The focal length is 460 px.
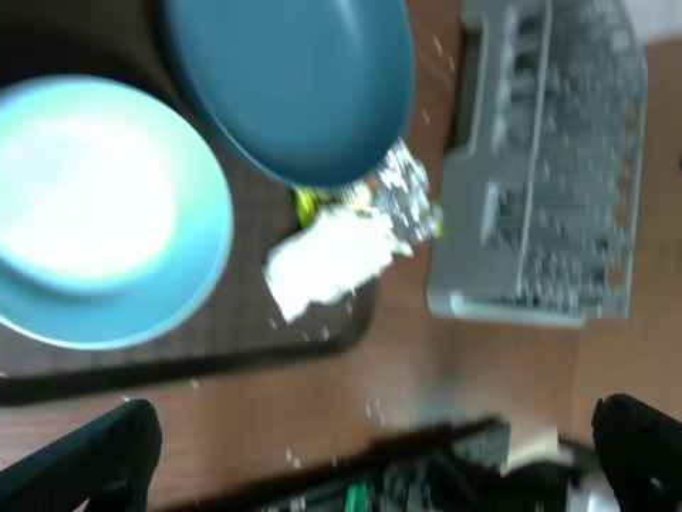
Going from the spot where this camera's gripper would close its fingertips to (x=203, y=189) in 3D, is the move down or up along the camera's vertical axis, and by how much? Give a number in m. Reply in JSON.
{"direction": "up", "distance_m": 0.071}

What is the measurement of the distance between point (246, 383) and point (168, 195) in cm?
14.3

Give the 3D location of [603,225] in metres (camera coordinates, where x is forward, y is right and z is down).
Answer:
(0.726, 0.433, -0.050)

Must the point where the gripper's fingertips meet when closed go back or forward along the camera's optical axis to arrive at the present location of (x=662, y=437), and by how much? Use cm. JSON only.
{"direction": "back", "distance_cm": 2.3}

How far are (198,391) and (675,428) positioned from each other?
28.6 centimetres

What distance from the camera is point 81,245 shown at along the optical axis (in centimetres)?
24.9

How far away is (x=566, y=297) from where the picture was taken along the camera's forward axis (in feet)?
2.36

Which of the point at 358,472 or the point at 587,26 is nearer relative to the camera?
the point at 358,472

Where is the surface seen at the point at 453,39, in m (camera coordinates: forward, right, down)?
(0.502, 0.126, -0.241)

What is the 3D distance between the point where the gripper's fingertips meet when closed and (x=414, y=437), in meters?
0.43

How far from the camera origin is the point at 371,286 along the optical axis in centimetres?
42.4

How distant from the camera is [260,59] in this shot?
32.5cm

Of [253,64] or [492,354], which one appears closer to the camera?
[253,64]

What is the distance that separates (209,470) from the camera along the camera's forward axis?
318 millimetres

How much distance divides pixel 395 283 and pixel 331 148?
0.523 ft

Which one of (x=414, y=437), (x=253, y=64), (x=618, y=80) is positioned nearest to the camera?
(x=253, y=64)

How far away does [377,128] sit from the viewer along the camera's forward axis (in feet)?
1.20

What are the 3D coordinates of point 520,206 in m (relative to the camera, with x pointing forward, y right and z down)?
(0.439, 0.176, -0.048)

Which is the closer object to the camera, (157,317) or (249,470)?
(157,317)

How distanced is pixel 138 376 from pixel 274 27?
0.25m

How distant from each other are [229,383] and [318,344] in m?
0.08

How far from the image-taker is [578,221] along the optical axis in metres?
0.69

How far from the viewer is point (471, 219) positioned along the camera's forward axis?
469 mm

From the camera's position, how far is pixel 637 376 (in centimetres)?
81.8

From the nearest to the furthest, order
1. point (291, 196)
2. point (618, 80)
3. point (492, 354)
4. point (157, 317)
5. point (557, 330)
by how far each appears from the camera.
point (157, 317) → point (291, 196) → point (492, 354) → point (618, 80) → point (557, 330)

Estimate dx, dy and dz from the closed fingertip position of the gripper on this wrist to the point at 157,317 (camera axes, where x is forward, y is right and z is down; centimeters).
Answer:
(15.4, -10.2, -0.2)
